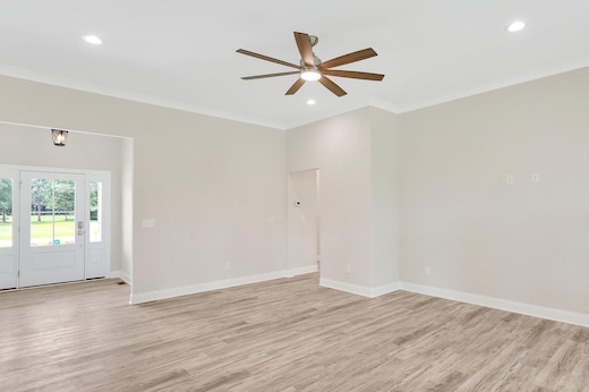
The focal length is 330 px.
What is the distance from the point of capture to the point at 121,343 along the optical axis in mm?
3510

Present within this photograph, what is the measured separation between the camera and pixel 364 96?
5.07 m

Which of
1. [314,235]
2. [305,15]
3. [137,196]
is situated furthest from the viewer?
[314,235]

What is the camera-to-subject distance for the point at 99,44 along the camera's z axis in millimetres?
3663

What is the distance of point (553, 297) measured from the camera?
3780mm

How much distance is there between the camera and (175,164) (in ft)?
18.0

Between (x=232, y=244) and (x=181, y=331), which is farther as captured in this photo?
(x=232, y=244)

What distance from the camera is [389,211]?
5420 millimetres

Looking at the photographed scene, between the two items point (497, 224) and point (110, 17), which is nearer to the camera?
point (110, 17)

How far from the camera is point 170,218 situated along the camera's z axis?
5.42 metres

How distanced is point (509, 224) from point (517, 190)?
1.49ft

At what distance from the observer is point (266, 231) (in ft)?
21.4

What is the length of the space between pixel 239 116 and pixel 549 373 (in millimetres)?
5564

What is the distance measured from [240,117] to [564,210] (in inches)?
200

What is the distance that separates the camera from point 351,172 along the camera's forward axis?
5.44 meters

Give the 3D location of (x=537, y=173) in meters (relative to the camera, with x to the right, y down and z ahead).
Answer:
(3.03, -0.27, 3.96)

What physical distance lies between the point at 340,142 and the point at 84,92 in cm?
372

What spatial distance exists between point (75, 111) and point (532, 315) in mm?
6470

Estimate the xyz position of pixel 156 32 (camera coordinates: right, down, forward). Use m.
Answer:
(-1.30, -1.56, 3.38)

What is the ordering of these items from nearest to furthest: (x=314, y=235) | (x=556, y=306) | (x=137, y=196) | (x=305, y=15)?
(x=305, y=15)
(x=556, y=306)
(x=137, y=196)
(x=314, y=235)

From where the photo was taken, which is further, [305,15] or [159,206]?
[159,206]

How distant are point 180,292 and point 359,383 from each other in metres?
3.70

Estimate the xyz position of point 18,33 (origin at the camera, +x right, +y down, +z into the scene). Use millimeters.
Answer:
(-2615, -1541, 3477)
